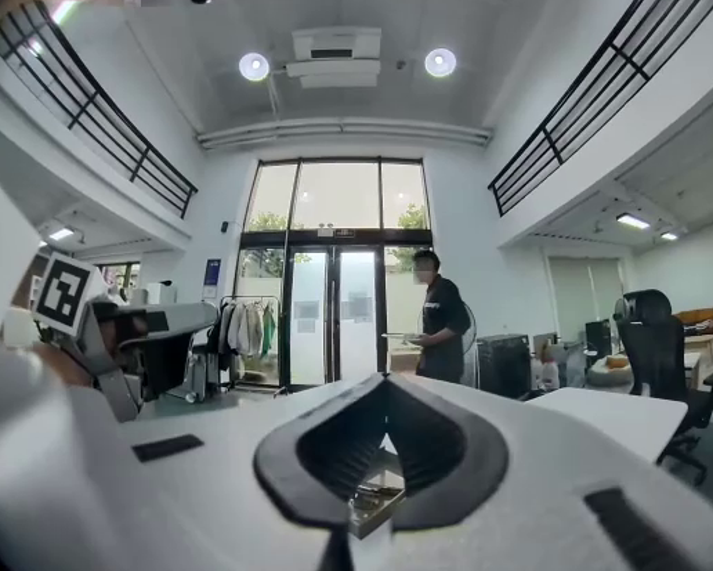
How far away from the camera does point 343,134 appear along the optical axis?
3679mm

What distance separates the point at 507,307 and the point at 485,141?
348.1 cm

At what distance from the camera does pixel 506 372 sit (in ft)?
6.888

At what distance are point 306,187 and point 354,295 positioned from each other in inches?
96.45

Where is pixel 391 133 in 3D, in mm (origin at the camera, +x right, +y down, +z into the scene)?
(646, -3084, 3545)

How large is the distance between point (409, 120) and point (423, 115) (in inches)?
45.62

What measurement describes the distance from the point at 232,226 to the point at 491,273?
468.8cm

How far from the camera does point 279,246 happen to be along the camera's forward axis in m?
3.698

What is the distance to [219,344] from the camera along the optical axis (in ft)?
9.385

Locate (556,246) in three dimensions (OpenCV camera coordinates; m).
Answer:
(4.144, -0.763, 3.121)

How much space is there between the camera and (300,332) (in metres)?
3.406

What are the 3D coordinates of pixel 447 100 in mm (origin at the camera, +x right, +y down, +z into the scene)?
(1915, -4159, 3343)

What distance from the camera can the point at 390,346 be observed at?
10.791 feet

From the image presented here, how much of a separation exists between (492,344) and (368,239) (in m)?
2.585

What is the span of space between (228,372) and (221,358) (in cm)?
32.3

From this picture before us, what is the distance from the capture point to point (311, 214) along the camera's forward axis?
386.1cm

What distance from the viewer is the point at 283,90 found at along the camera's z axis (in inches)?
134.56

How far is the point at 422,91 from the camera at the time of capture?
3290mm
